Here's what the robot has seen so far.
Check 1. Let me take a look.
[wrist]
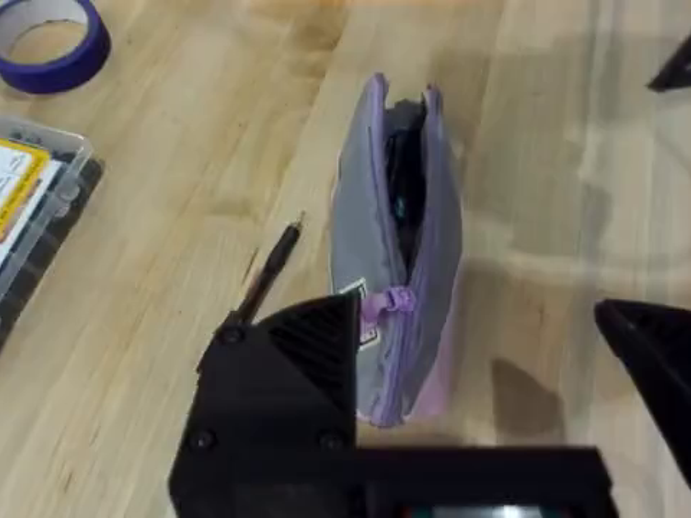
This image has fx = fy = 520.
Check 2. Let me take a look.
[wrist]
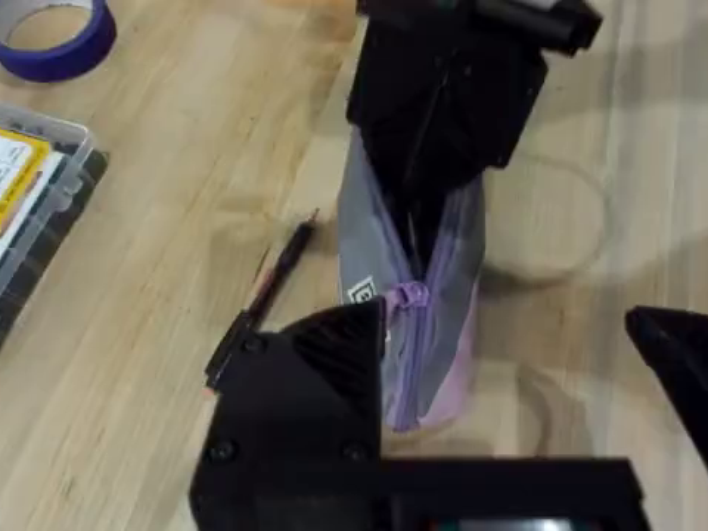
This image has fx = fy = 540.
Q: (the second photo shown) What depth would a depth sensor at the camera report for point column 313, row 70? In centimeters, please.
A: It's 45.0 cm away.
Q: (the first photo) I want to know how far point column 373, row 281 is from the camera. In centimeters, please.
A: 28.5 cm or so.
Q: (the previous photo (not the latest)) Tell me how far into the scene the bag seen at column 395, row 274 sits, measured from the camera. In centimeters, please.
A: About 27.9 cm.
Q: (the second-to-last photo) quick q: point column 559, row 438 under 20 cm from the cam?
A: No.
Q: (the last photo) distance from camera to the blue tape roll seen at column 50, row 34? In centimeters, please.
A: That's 46.4 cm.
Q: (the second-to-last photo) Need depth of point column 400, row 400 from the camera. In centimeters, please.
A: Approximately 29.5 cm.
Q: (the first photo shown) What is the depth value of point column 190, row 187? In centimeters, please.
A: Around 40.9 cm.
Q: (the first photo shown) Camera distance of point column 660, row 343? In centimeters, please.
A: Looks like 16.4 cm.
